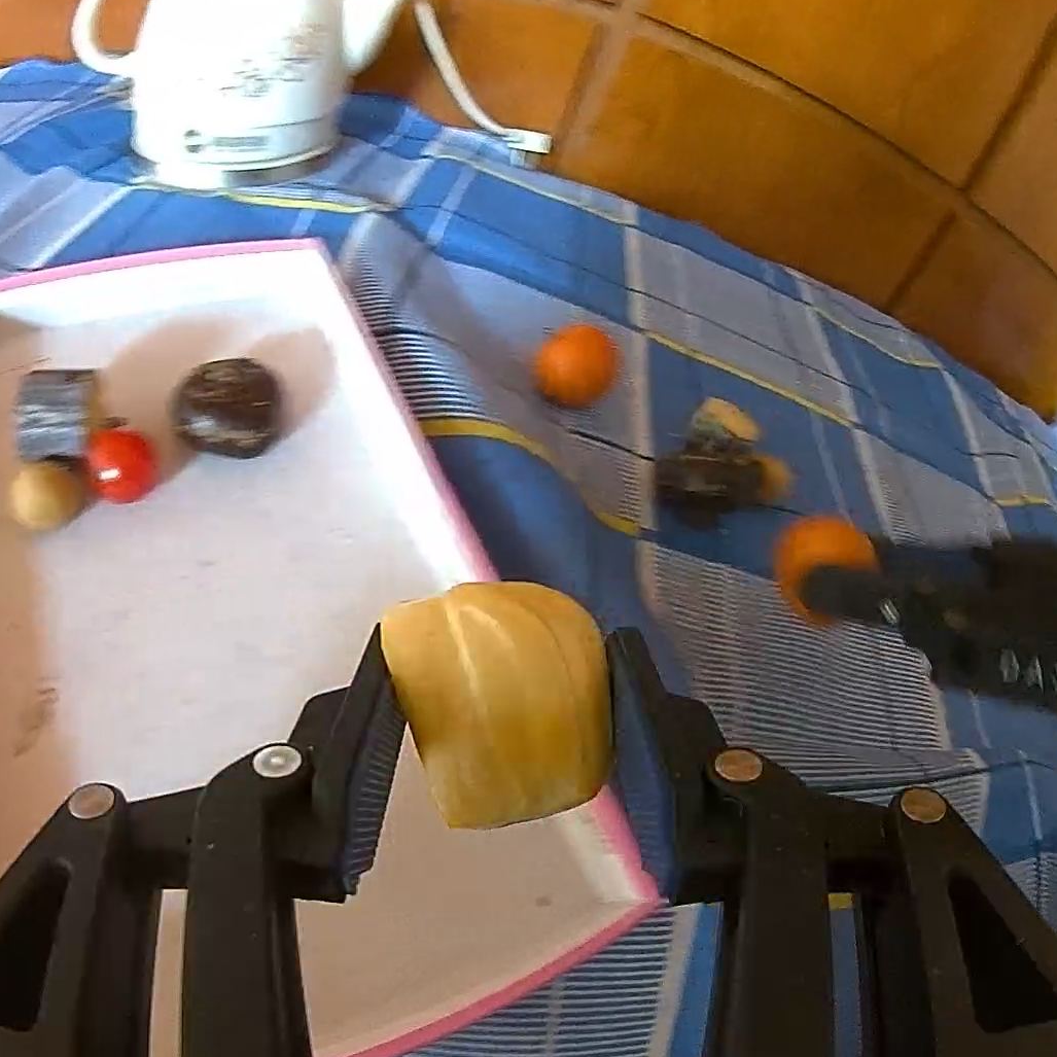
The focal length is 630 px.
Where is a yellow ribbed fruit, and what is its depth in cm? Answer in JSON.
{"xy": [500, 670], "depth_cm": 10.1}
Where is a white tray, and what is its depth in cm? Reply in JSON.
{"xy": [135, 647], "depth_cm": 16.4}
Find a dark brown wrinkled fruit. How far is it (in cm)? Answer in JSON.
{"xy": [226, 406], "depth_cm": 20.7}
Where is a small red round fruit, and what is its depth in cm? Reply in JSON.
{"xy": [124, 470], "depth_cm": 18.1}
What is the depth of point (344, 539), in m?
0.21
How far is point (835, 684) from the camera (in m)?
0.24
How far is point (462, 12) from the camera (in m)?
0.43
